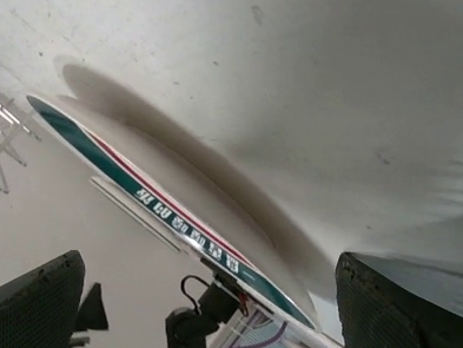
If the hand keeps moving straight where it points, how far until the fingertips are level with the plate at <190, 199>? 0.012 m
